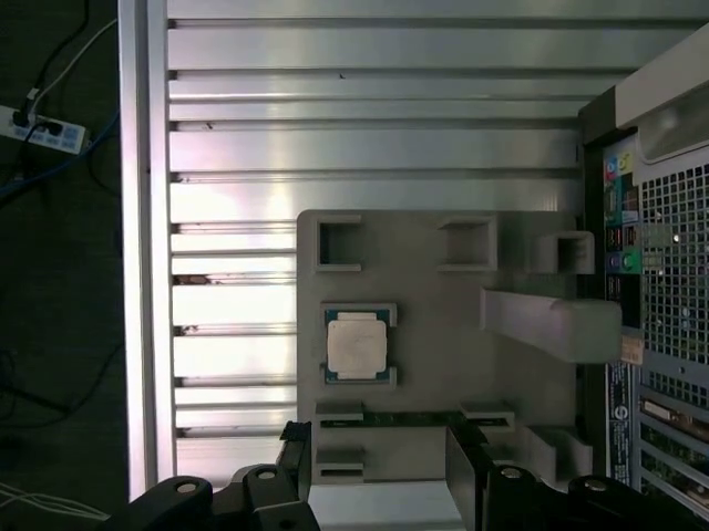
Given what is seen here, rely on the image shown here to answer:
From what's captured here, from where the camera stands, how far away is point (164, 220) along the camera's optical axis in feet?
1.101

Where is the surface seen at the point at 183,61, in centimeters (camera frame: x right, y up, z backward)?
(-13.2, 16.2, -33.6)

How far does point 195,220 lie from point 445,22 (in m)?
0.250

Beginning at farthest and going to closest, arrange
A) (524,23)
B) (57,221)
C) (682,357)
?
(57,221) > (524,23) > (682,357)

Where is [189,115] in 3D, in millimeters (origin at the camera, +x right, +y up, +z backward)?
(-127, 120, -337)

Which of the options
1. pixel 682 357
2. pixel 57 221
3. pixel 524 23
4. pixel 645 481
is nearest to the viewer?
pixel 682 357

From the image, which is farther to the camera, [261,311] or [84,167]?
[84,167]

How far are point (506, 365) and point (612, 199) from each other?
0.476ft

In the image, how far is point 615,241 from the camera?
317 millimetres

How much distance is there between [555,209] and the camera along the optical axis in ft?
1.130

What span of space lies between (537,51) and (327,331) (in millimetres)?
275

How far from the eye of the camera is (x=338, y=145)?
1.115ft

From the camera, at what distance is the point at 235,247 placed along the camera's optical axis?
339 mm

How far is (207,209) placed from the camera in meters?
0.338

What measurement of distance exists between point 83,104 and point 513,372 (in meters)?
1.265

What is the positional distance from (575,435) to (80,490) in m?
1.318

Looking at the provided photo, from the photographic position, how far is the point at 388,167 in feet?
1.120

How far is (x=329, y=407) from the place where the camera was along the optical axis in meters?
0.325

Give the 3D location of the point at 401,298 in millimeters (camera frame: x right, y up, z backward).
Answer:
(36, -21, -336)

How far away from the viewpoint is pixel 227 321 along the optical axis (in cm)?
33.9

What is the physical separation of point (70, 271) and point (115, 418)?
40.8cm

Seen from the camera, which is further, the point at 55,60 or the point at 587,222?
the point at 55,60

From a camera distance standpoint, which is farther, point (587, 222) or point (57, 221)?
point (57, 221)
